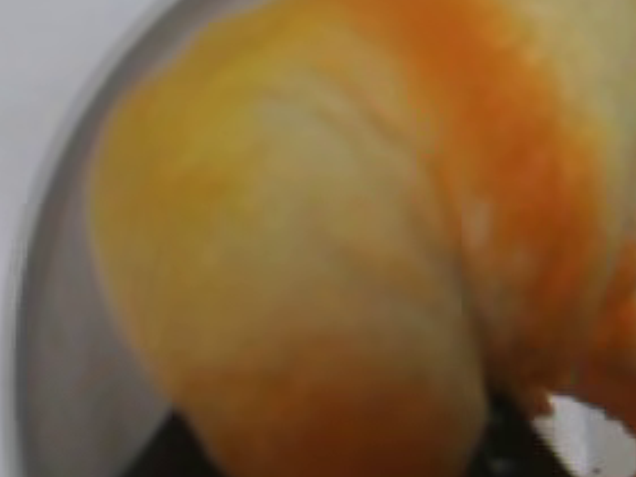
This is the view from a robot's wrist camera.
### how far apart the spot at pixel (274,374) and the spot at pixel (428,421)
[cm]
approx. 1.5cm

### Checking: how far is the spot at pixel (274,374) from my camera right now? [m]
approx. 0.098m

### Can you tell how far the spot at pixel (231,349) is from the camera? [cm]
approx. 9.9cm

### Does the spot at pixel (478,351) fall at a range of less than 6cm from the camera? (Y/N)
N

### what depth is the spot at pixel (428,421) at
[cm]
approx. 10.3cm

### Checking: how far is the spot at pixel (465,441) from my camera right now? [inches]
approx. 3.8in

